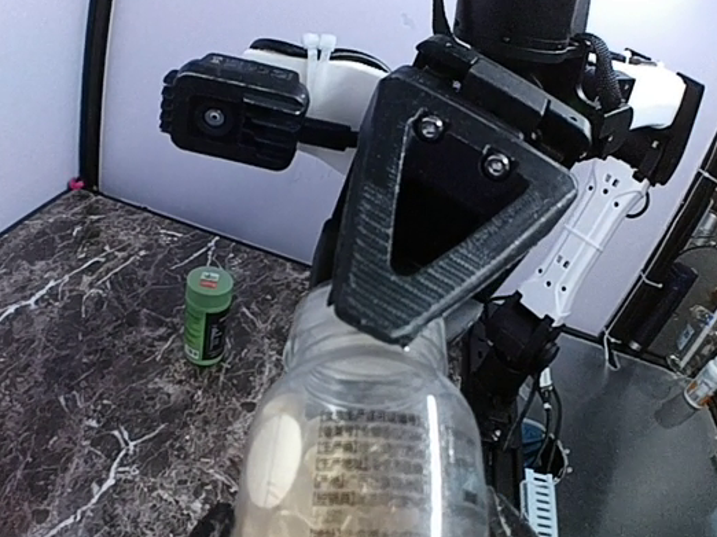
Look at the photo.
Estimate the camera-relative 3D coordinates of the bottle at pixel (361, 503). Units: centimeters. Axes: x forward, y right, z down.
(6.8, 0.2, 3.6)
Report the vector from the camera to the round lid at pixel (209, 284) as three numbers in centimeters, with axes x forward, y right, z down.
(46.9, -14.2, 1.2)
